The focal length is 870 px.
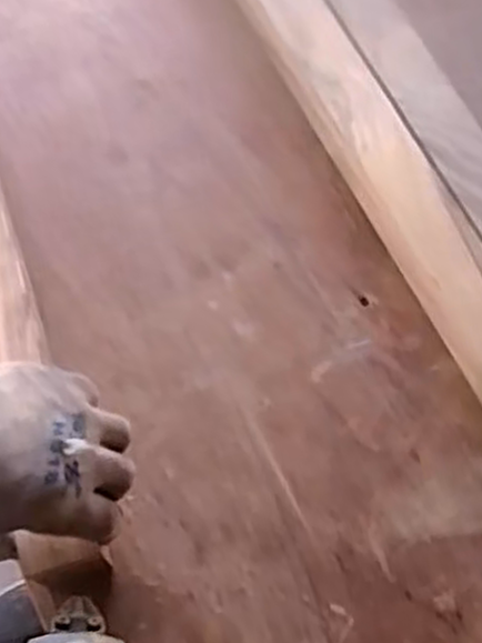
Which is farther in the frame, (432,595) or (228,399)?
(228,399)

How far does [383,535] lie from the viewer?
21.47 inches

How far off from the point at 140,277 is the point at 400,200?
0.619 ft

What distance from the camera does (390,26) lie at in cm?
65.4

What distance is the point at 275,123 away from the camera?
67.1 cm

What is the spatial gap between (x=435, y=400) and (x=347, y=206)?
16.1 cm

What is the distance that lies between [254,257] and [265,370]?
86 mm

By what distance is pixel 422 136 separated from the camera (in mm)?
613

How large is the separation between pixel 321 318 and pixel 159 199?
0.15 meters

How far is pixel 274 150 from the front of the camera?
665mm

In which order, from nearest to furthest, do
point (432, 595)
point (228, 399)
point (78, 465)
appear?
point (78, 465) → point (432, 595) → point (228, 399)

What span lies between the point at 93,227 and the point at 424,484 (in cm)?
29.6

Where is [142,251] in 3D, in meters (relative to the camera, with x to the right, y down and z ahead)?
(-0.070, -0.049, 0.630)

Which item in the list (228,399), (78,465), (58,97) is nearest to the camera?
(78,465)

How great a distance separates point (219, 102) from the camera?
2.233 feet

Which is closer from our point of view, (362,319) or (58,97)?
(362,319)

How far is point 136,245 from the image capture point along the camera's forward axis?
0.63 metres

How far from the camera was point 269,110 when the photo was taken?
2.214 ft

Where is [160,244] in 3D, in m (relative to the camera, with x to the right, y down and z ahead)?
(-0.057, -0.054, 0.632)

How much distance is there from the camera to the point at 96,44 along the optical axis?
0.70 metres

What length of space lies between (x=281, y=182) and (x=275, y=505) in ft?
0.80

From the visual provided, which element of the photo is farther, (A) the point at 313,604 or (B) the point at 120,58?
(B) the point at 120,58

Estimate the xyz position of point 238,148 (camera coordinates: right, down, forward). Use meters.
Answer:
(-0.001, -0.128, 0.665)
